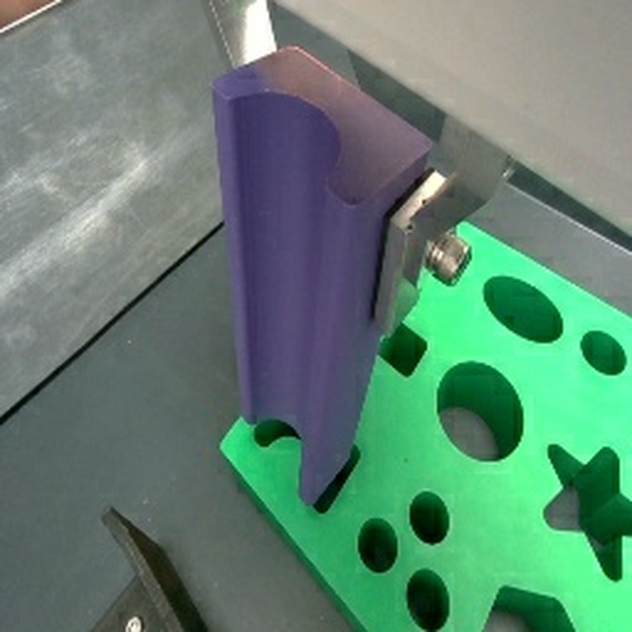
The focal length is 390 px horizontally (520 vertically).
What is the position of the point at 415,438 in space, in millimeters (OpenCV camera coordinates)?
(66, 57, 237)

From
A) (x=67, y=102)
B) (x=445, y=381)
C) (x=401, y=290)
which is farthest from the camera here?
(x=67, y=102)

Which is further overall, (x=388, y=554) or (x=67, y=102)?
(x=67, y=102)

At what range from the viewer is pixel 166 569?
241 millimetres

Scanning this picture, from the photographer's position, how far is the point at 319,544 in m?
0.21

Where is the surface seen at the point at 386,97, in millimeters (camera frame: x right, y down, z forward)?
(95, -200, 468)

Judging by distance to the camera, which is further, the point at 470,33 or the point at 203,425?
the point at 203,425

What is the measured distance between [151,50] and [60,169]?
0.421ft

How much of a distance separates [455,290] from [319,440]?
0.17 m

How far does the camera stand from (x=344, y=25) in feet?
0.26

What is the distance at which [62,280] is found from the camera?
1.135ft

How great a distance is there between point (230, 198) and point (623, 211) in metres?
0.12

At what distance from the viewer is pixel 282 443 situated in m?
0.24

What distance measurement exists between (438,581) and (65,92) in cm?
42.4

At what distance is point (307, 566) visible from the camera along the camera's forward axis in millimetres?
238

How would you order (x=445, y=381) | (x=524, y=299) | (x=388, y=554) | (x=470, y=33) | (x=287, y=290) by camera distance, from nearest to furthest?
(x=470, y=33)
(x=287, y=290)
(x=388, y=554)
(x=445, y=381)
(x=524, y=299)

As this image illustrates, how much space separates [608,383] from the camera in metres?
0.24

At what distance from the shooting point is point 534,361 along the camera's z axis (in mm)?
253

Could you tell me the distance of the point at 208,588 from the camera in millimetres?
255

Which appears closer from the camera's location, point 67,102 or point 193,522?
point 193,522

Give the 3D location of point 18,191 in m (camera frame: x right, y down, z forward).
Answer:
(-0.256, -0.083, 0.336)

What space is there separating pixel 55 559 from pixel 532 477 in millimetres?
320

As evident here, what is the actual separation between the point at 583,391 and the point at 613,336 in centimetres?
4.3
